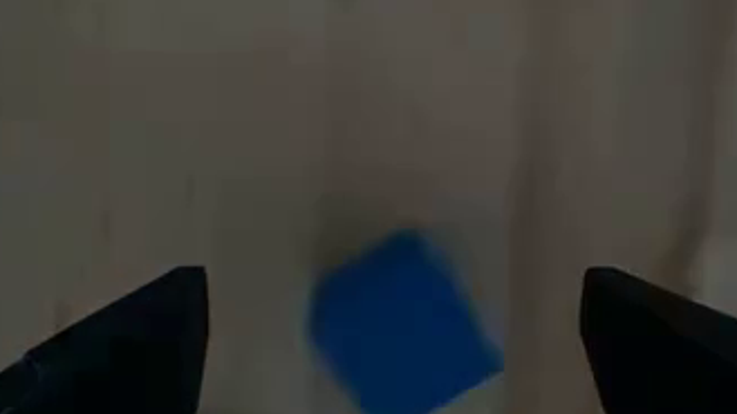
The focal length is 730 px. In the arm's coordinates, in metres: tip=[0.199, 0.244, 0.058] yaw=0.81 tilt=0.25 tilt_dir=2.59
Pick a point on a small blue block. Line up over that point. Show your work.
Small blue block: at (397, 334)
Where the gripper would land: (391, 212)
Error right in the image ≈ 0.002 m
Error up in the image ≈ -0.022 m
Image right, in the arm's axes = (cos(yaw), sin(yaw)) = (cos(0.81), sin(0.81)) = (0.689, 0.724)
Image up, in the arm's axes = (-sin(yaw), cos(yaw)) = (-0.724, 0.689)
Move = error right × image right + error up × image up = 0.002 × (0.689, 0.724) + (-0.022) × (-0.724, 0.689) = (0.017, -0.014) m
Target = tip + move = (0.199, 0.244) + (0.017, -0.014) = (0.216, 0.230) m
Length of the move = √(0.017² + (-0.014)²) = 0.022 m
Lined up to begin with (within 0.02 m)? 0.022 ≥ 0.02, so no
